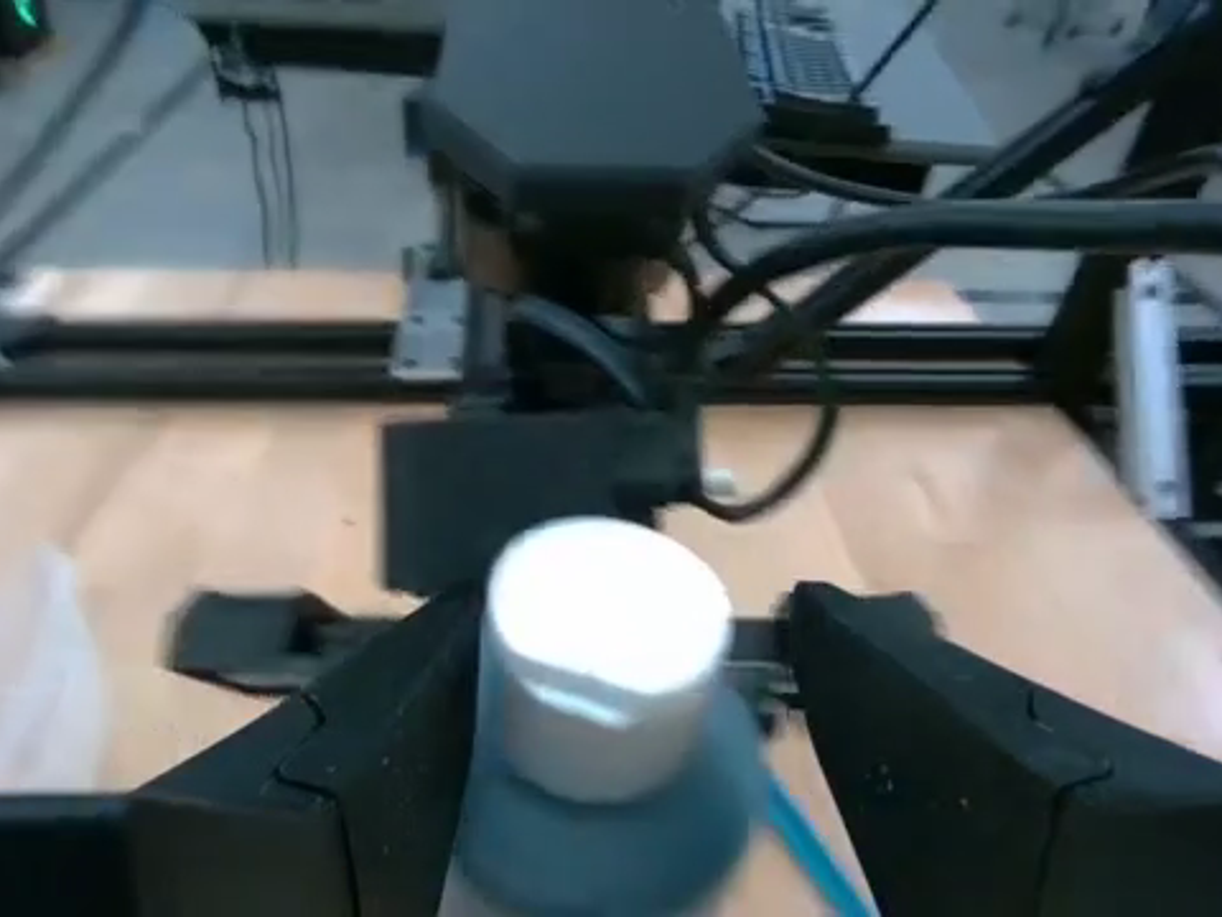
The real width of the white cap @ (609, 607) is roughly 0.025 m.
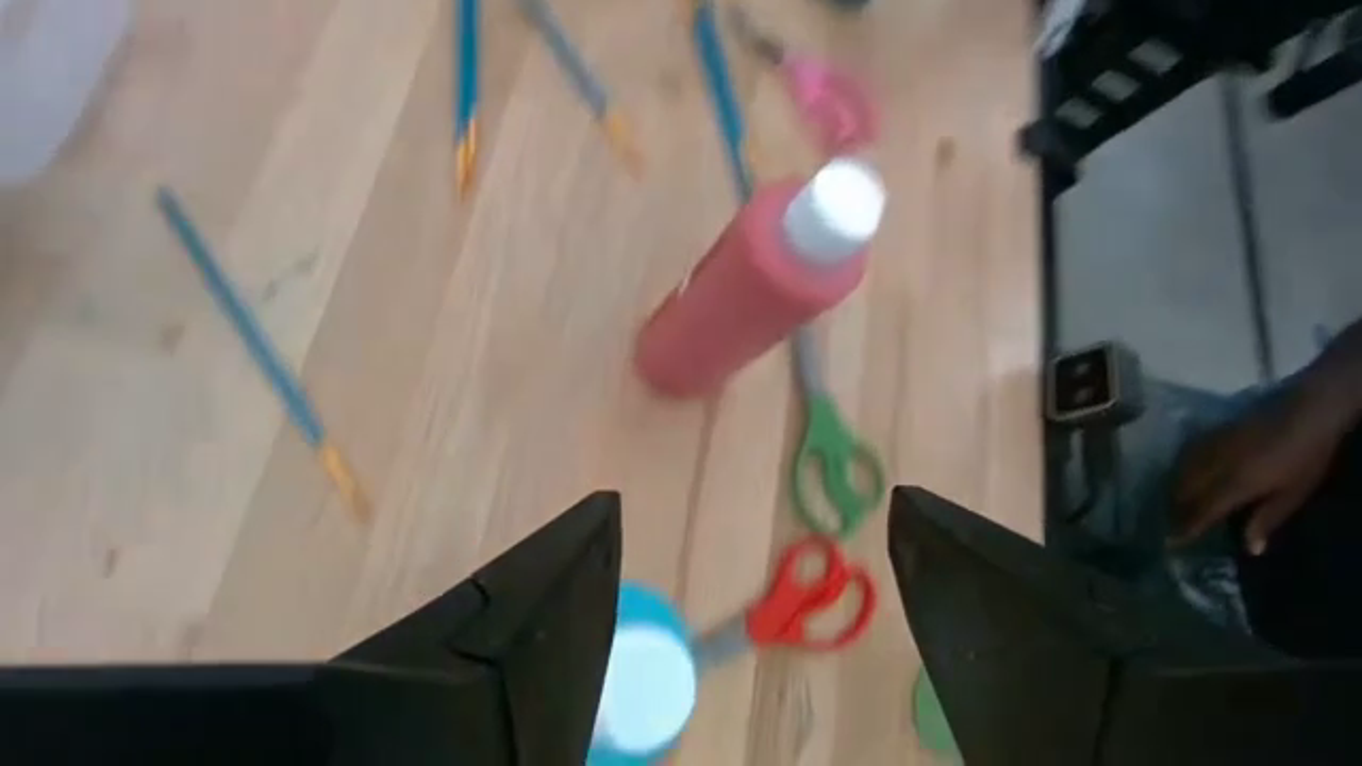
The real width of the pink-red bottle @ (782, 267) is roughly 0.046 m.
